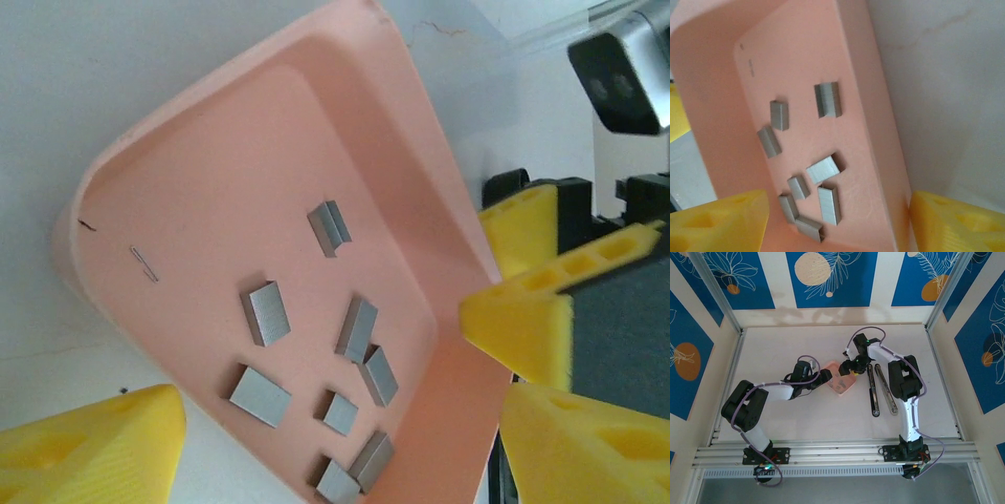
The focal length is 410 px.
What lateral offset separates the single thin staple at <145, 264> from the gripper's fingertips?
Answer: left 2.2 inches
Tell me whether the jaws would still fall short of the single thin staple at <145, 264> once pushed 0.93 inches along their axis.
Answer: yep
